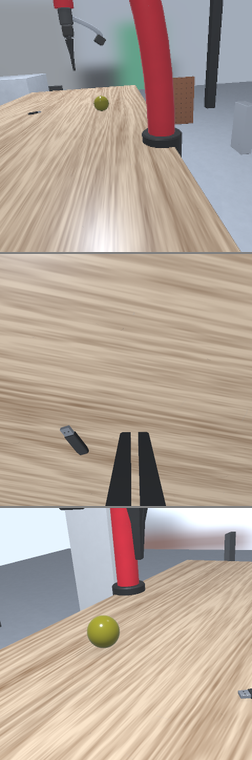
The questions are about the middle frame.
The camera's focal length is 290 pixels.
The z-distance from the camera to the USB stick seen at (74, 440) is 341 mm.
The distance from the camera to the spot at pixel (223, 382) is 285 mm.
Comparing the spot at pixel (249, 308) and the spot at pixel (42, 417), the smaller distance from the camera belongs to the spot at pixel (249, 308).
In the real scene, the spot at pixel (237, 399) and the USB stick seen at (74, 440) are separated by 190 mm, point to point.
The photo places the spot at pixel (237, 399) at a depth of 297 mm.
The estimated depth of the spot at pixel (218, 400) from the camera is 299 mm.
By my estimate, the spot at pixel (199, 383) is 289 mm from the camera.
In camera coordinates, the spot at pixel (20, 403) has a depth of 321 mm.
